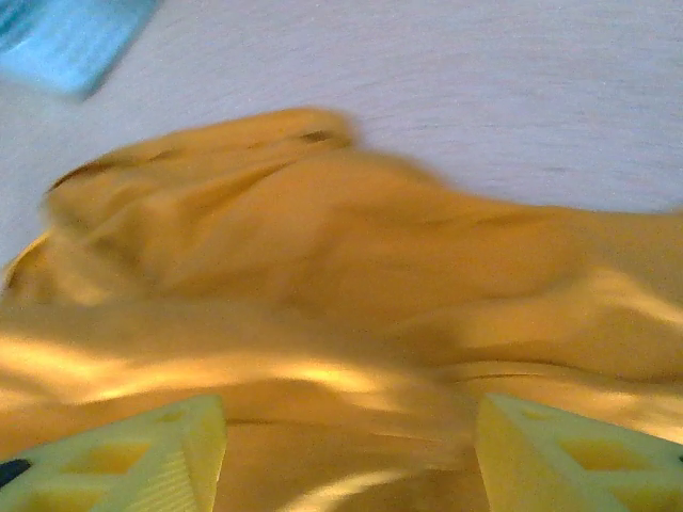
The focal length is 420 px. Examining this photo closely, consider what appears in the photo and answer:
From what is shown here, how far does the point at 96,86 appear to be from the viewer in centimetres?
47.8

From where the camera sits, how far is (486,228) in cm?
27.6

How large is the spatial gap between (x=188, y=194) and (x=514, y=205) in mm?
253

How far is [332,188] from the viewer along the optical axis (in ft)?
0.966

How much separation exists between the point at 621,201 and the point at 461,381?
16.6 cm

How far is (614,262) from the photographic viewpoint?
238 millimetres

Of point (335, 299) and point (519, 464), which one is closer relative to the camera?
point (519, 464)

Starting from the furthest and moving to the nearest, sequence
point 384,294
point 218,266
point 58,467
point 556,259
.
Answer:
point 218,266
point 384,294
point 556,259
point 58,467

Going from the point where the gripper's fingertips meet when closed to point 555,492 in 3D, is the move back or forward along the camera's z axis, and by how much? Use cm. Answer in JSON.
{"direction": "back", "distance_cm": 3.4}

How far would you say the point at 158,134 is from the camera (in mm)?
424

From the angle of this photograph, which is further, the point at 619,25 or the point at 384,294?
the point at 619,25

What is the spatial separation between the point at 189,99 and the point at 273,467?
366 millimetres

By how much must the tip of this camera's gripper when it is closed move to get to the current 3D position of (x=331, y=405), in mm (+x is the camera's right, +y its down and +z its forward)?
(-8, 44, 131)

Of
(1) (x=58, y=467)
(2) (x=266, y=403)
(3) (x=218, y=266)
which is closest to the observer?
(1) (x=58, y=467)

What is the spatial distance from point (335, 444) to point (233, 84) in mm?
355

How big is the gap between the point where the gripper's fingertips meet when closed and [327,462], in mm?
154

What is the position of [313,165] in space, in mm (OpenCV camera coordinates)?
(-22, -69, 304)

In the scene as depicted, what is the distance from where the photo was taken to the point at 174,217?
350 millimetres

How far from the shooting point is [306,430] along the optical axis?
230 millimetres

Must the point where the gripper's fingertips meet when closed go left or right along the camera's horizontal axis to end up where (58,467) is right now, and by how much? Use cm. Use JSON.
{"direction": "left", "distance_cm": 4.5}

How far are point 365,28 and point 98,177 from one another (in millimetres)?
295

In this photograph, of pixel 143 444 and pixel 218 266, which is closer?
pixel 143 444

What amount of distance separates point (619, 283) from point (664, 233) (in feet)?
0.170

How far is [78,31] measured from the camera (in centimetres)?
43.8

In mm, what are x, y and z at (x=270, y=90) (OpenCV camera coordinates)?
(-70, -165, 404)

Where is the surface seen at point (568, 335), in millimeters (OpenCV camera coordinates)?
(128, 43, 235)

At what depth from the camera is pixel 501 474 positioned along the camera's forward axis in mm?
80
